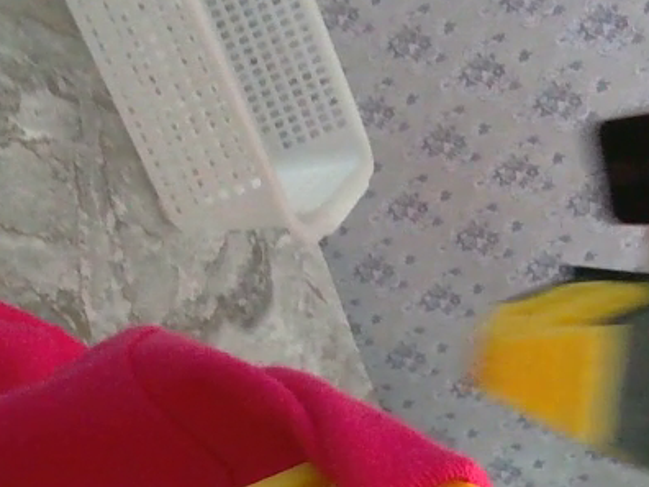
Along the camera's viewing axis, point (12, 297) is 32.2 cm out.
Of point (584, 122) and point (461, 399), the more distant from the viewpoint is point (461, 399).
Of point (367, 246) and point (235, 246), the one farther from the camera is point (367, 246).
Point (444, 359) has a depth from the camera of 77.0 cm.
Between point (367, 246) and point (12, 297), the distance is 49.2 cm.
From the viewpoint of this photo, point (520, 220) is 71.1 cm away.
